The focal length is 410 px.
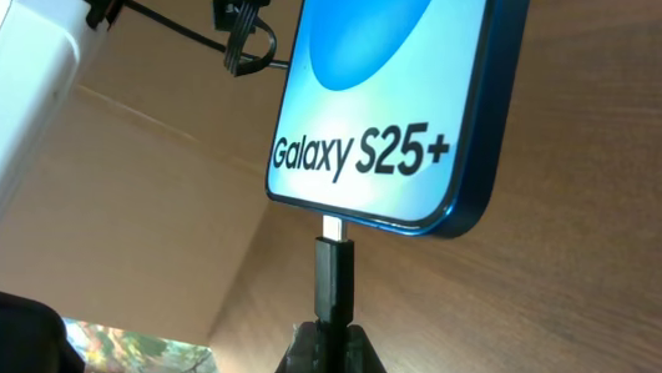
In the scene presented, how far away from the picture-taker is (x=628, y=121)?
322 millimetres

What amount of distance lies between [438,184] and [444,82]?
0.018 m

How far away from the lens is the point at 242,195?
86.0cm

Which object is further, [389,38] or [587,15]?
[587,15]

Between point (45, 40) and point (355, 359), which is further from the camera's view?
point (45, 40)

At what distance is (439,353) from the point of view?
382mm

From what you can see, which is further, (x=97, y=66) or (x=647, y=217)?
(x=97, y=66)

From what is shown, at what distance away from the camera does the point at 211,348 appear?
2.743 ft

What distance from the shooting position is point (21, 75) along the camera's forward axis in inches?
7.05

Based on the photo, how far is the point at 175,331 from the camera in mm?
866

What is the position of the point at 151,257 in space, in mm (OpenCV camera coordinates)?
(-361, 143, 817)

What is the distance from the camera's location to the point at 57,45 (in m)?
0.180

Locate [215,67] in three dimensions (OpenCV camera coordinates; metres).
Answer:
(-0.223, -0.228, 0.789)

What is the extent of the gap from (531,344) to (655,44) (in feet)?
0.879

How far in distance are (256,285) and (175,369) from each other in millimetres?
2098

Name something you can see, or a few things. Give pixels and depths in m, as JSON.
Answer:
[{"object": "charger plug", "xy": [333, 278], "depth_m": 0.089}]

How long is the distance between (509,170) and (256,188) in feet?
1.895

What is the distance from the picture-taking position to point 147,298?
831mm
